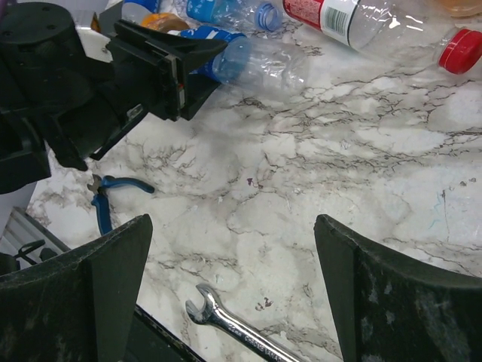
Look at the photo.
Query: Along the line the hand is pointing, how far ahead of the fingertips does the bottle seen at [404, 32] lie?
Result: 23 cm
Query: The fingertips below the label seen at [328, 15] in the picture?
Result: yep
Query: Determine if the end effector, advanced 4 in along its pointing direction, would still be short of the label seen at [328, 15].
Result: yep
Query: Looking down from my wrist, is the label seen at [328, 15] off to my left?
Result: nope
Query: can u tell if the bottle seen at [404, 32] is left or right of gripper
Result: right
